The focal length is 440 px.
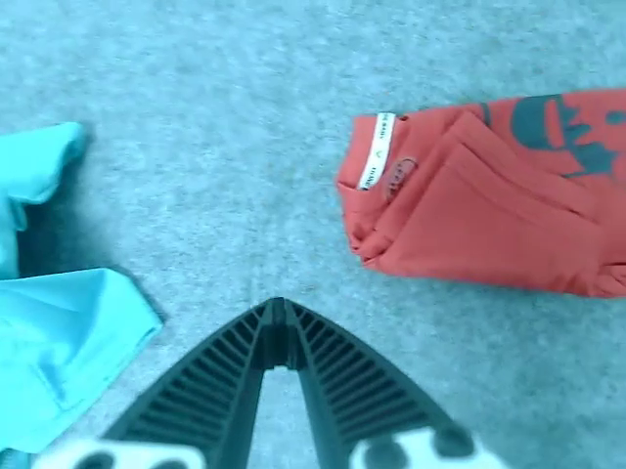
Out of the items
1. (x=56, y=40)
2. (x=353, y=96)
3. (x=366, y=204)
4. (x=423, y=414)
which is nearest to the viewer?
(x=423, y=414)

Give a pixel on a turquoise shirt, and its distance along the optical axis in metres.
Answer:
(59, 353), 0.300 metres

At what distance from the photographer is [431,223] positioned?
0.27 meters

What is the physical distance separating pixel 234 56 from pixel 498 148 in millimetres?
198

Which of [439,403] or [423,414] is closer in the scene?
[423,414]

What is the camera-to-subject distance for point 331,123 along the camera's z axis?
315 mm

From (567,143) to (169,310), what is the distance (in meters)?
0.29

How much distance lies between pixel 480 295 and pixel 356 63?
0.18 m

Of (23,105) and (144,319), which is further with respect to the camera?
(23,105)

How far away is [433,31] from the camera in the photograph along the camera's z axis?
0.32 meters

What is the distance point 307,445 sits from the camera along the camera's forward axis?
11.24 inches

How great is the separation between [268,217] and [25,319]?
0.534 feet

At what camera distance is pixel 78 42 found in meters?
0.35

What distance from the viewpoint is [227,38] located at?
1.090 feet

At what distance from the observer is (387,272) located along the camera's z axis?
0.27 meters

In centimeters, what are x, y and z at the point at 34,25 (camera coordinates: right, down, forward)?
(-22.1, -16.8, 35.2)

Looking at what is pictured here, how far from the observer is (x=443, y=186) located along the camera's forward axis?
27.2 centimetres

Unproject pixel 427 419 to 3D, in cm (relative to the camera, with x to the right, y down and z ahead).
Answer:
(2.2, 3.4, 8.2)
